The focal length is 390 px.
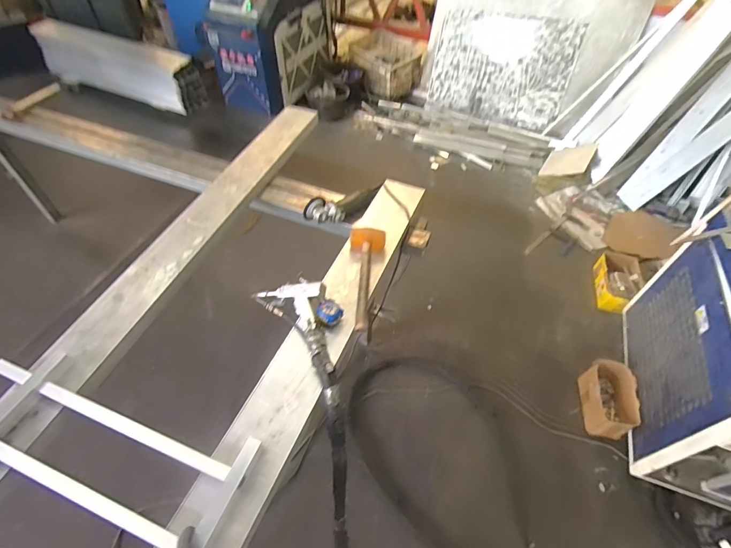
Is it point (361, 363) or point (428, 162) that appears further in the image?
point (428, 162)

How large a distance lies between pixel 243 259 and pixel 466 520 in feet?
4.475

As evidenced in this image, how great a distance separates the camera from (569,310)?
5.842 ft

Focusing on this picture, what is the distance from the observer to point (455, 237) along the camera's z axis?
2088 millimetres

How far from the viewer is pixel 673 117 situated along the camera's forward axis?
2.110 meters

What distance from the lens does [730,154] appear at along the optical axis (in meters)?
2.077

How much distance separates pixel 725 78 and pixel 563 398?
1841 mm

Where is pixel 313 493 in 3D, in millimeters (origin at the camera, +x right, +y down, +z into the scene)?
(-174, 737, 1320)

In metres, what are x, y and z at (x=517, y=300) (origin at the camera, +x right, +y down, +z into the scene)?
(0.774, 0.135, 2.002)

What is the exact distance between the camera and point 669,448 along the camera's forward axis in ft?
3.898

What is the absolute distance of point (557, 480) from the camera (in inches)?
54.61

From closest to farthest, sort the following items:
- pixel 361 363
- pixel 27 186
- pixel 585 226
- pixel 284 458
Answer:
1. pixel 284 458
2. pixel 361 363
3. pixel 27 186
4. pixel 585 226

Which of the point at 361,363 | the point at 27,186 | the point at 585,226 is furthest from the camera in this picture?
the point at 585,226

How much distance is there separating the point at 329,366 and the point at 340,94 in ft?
7.513

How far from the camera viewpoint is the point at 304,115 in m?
1.598

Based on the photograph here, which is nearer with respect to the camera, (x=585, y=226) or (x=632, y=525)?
(x=632, y=525)

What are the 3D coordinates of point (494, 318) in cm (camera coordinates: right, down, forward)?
(61.8, 21.4, 187.8)

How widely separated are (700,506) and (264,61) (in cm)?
291.1

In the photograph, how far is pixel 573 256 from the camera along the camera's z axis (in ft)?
6.745

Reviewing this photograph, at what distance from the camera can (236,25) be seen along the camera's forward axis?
224.6 cm

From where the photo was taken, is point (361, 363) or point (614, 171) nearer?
point (361, 363)

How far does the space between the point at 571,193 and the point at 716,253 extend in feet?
3.786

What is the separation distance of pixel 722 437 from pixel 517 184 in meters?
1.663
